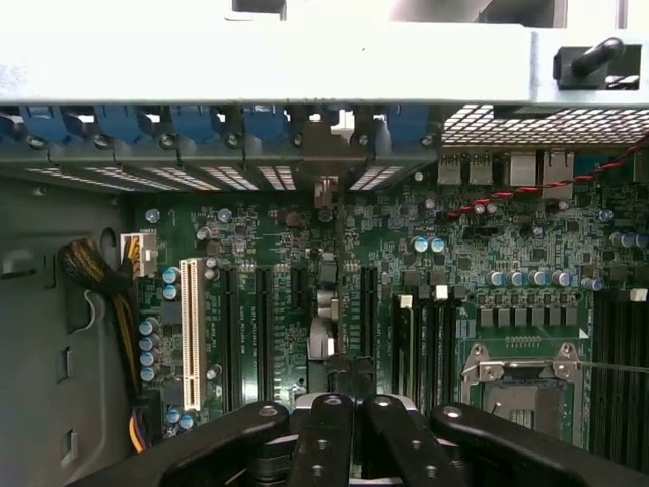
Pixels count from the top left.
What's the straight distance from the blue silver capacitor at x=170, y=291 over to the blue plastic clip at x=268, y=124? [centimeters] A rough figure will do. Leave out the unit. 15
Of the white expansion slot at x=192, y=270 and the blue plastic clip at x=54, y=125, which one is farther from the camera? white expansion slot
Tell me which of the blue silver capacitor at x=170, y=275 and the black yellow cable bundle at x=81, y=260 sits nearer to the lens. black yellow cable bundle
